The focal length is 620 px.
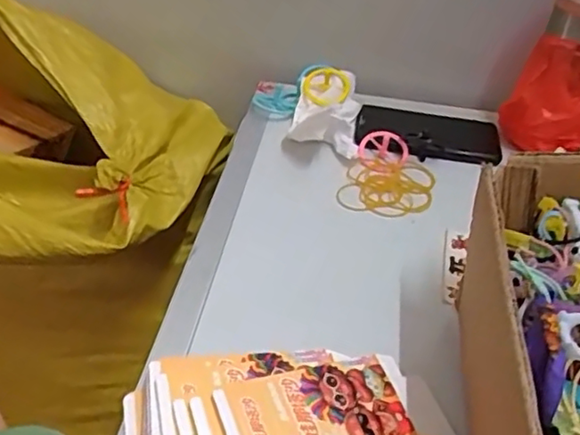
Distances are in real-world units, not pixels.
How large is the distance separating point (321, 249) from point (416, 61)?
452 millimetres

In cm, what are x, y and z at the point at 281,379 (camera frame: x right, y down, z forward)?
(-0.5, 10.2, 39.3)

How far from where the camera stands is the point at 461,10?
0.725 meters

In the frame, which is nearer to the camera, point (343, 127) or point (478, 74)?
point (343, 127)

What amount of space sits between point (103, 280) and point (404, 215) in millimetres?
391

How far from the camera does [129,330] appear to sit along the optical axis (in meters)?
0.787

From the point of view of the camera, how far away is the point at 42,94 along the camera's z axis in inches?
33.39

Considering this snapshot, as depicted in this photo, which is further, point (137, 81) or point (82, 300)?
point (82, 300)

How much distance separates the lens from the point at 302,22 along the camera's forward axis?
30.87 inches

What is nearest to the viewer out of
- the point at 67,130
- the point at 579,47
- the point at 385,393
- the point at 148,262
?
the point at 385,393

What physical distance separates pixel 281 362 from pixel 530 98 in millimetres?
399

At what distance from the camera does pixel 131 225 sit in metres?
0.589

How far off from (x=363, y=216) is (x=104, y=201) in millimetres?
271

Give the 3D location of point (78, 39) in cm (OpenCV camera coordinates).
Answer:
(-21.9, -18.5, 66.3)

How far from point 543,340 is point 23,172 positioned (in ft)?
1.883

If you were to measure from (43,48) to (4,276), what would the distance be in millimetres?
320

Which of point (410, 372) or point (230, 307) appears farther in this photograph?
point (230, 307)

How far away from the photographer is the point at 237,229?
0.679 metres

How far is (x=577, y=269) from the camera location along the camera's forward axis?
0.353 meters

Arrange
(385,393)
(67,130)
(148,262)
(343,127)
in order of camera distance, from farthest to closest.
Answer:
1. (67,130)
2. (148,262)
3. (343,127)
4. (385,393)

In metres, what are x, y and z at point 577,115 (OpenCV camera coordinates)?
(0.285, -0.101, 0.602)

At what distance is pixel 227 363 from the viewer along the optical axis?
411 mm

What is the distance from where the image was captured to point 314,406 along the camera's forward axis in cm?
38.4
